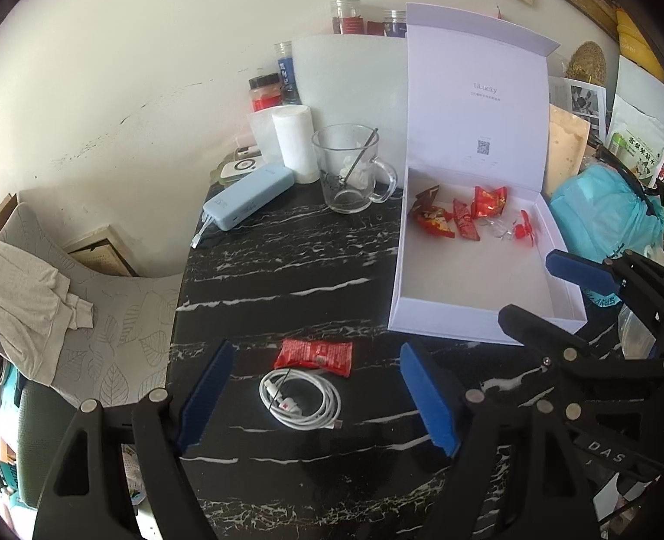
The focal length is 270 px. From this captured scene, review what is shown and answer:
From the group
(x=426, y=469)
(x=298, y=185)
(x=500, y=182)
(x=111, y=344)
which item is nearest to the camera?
(x=426, y=469)

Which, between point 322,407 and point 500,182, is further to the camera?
point 500,182

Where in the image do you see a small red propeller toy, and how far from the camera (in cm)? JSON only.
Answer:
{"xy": [523, 229], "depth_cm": 31.2}

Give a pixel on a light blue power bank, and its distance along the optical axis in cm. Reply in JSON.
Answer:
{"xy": [249, 196], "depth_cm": 38.6}

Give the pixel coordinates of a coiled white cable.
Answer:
(301, 397)

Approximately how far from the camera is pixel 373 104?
326 mm

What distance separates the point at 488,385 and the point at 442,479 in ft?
0.338

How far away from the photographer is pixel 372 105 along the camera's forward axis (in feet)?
1.074

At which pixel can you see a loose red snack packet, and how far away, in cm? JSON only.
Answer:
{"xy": [314, 356], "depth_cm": 24.7}

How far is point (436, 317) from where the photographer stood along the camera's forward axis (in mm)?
232

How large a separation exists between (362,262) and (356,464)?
0.746 feet

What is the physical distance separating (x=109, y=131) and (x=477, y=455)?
78.2 centimetres

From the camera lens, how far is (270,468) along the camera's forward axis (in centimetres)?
18.8

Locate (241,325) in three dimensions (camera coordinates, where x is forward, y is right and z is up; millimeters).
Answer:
(284, -102, -62)

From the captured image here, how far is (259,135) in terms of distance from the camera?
0.410m

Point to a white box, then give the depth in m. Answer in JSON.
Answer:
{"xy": [478, 324], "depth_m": 0.223}

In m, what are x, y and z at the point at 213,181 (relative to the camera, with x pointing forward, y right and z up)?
(0.480, -0.239, 0.178)

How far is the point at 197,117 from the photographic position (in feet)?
1.524

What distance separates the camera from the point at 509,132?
0.282m

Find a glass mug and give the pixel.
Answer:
[348, 170]

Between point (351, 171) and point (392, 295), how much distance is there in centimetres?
15.9

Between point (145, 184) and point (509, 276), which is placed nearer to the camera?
point (509, 276)

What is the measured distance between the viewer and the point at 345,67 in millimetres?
300
